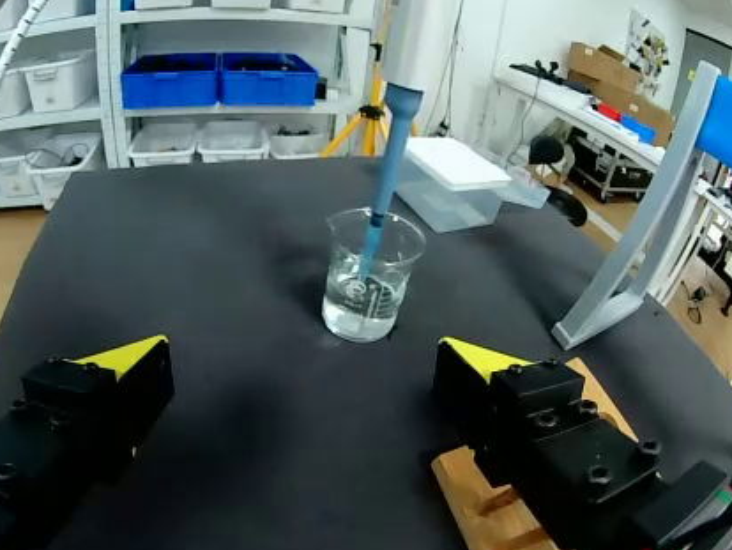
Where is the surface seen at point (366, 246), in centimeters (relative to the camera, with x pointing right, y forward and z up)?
(0.1, 23.7, 1.8)

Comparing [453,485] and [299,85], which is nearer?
[453,485]

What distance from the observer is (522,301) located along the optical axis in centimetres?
34.9

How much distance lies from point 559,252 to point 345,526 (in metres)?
0.398

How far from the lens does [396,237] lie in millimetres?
256

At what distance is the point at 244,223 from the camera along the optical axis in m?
0.372

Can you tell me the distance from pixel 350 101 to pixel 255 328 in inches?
63.41

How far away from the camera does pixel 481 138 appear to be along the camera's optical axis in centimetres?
256.6

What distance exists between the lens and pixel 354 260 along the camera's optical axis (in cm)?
23.6

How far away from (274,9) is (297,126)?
84.4 centimetres

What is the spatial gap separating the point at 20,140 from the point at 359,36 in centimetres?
200.5

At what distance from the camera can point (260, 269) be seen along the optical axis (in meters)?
0.322

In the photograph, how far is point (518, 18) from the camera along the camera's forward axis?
2.146 metres

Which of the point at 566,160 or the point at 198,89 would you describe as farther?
the point at 566,160

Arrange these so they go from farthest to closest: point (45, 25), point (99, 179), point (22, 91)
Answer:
point (22, 91), point (45, 25), point (99, 179)

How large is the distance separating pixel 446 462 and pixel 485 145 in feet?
9.013

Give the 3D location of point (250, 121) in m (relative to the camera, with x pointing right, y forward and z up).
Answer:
(-0.627, 1.851, 0.840)

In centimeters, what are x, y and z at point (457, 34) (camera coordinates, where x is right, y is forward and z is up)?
(66.6, 204.0, 153.1)

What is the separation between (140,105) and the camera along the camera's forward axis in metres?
1.214

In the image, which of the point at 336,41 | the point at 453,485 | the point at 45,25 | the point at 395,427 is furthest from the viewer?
the point at 336,41

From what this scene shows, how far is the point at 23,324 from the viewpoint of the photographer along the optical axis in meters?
0.202

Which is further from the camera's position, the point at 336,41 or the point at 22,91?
the point at 336,41

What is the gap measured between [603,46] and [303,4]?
117.68 inches
